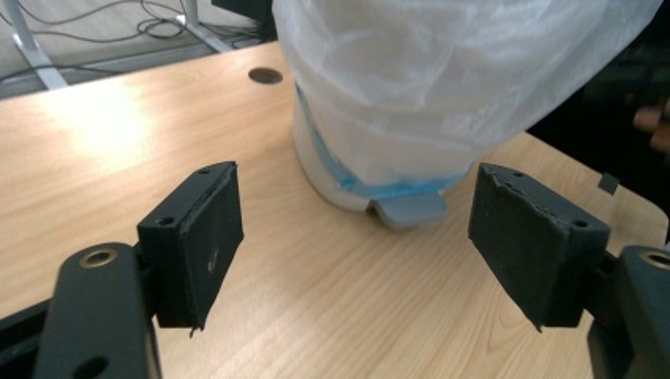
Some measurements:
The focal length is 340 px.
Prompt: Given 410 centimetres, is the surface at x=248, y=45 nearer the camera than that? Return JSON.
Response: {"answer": true}

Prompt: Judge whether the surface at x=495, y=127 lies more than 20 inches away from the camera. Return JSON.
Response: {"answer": false}

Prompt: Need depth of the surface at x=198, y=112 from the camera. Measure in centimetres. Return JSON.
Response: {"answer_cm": 40.6}

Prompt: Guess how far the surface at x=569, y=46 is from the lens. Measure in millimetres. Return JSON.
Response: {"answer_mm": 214}

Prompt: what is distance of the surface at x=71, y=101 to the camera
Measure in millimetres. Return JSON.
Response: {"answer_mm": 377}

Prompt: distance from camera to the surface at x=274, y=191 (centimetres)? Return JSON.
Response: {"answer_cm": 34.1}

